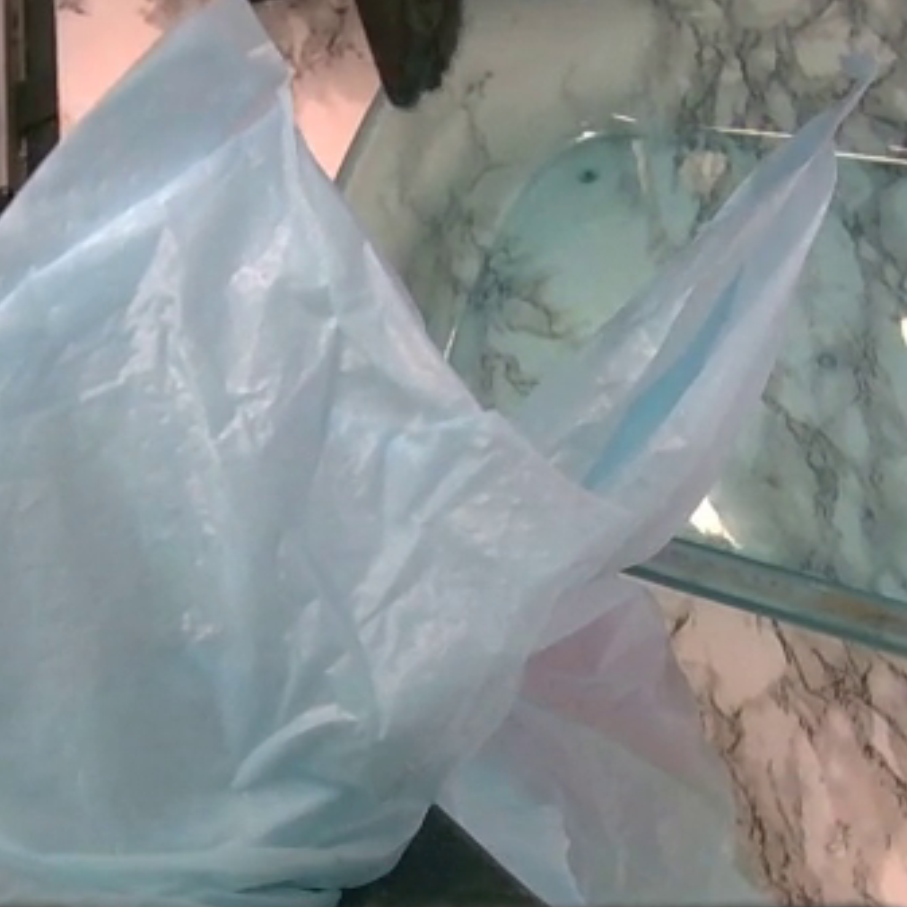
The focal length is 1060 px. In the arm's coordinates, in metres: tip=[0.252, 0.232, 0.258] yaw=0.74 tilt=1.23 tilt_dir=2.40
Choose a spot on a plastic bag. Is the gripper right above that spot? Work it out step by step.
Plastic bag: at (168, 579)
Where the gripper would land: (343, 732)
Offset right in the image ≈ 0.000 m
Offset up in the image ≈ 0.003 m
Image right, in the arm's axes = (cos(yaw), sin(yaw)) = (cos(0.74), sin(0.74)) = (0.738, 0.674)
Image up, in the arm's axes = (-sin(yaw), cos(yaw)) = (-0.674, 0.738)
Move = offset right · image right + offset up · image up = 0.000 · (0.738, 0.674) + 0.003 · (-0.674, 0.738) = (-0.002, 0.002) m
Target = tip + move = (0.252, 0.232) + (-0.002, 0.002) = (0.250, 0.234) m
Length of the move = √((-0.002)² + 0.002²) = 0.003 m
Lined up (within 0.02 m)? 0.003 < 0.02, so yes
